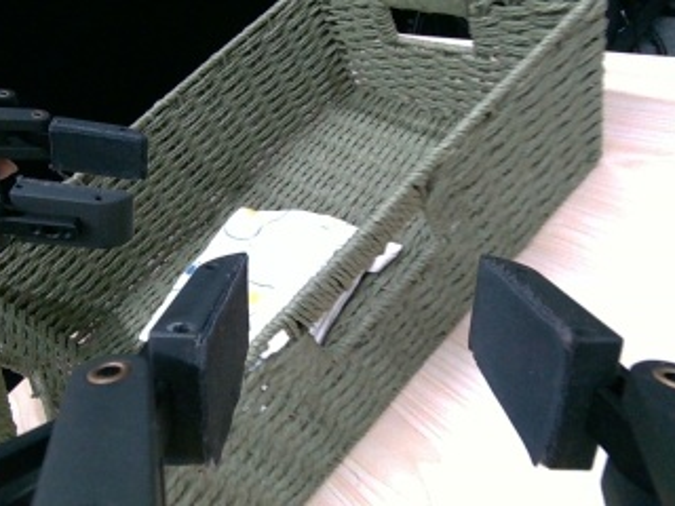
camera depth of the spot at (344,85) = 48.0cm
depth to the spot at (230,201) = 44.6cm
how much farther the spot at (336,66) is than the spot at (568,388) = 39.3cm
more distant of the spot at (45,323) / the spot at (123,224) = the spot at (45,323)
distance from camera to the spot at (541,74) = 23.8cm
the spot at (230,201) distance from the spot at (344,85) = 17.1cm
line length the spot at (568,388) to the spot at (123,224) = 16.3cm
